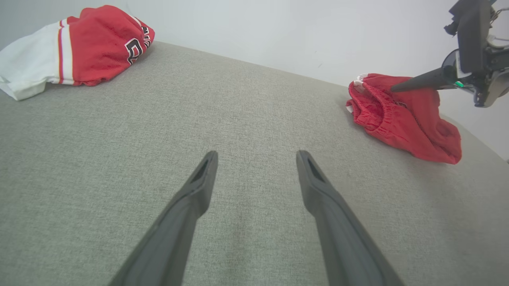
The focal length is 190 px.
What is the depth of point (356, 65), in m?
0.658
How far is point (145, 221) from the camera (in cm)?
16.7
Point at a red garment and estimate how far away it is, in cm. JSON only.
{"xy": [398, 117], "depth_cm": 29.6}
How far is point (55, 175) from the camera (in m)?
0.170
